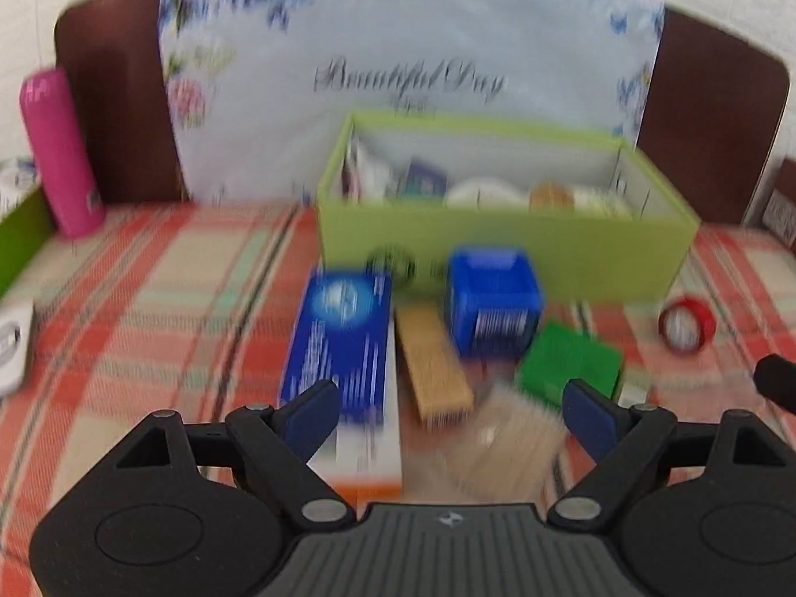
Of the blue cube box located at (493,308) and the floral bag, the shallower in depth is the blue cube box.
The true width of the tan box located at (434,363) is 3.3 cm.
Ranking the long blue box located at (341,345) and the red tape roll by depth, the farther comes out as the red tape roll.
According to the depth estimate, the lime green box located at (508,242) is 29.0 cm from the camera.
